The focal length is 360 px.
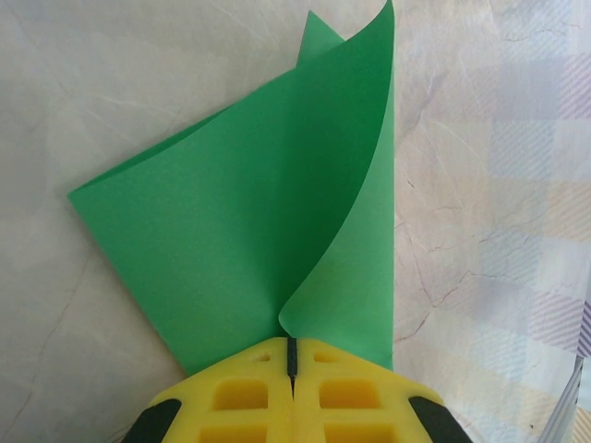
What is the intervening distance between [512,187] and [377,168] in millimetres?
148

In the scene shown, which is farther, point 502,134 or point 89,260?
point 502,134

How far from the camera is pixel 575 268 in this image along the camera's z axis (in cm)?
39.2

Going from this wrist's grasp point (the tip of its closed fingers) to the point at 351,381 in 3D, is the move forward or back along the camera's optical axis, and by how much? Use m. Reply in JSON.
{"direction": "back", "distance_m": 0.022}

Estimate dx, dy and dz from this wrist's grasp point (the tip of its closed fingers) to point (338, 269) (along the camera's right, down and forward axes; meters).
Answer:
(0.012, -0.022, 0.005)

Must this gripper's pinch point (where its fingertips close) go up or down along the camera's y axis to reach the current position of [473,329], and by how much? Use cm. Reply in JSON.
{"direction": "down", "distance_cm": 2.2}

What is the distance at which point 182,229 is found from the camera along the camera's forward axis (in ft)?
0.23

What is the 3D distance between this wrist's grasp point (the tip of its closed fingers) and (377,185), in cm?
5.2

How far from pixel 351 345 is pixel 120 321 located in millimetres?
67

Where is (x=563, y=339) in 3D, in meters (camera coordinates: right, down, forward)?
(0.305, 0.130, 0.400)

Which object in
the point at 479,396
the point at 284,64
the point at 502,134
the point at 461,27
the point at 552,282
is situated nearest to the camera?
the point at 284,64

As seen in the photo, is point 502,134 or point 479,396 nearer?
point 502,134

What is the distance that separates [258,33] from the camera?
0.254 feet

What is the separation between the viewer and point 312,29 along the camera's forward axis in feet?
0.28

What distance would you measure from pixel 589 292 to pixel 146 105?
2.021 ft

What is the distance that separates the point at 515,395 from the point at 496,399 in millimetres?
55

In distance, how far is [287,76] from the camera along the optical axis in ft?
0.26

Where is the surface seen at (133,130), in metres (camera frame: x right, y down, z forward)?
(-0.027, -0.016, 0.063)

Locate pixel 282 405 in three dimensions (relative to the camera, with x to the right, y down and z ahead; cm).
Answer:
(-0.1, 3.1, 6.1)

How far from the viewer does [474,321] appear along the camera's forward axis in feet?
0.64

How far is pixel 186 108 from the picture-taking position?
6.9cm

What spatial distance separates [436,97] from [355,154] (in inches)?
2.40

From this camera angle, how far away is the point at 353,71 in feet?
0.29

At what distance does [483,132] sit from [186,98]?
14.8 cm

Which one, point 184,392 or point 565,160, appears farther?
point 565,160

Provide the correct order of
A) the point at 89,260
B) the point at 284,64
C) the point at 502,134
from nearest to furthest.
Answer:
the point at 89,260, the point at 284,64, the point at 502,134

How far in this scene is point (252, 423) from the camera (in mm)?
58
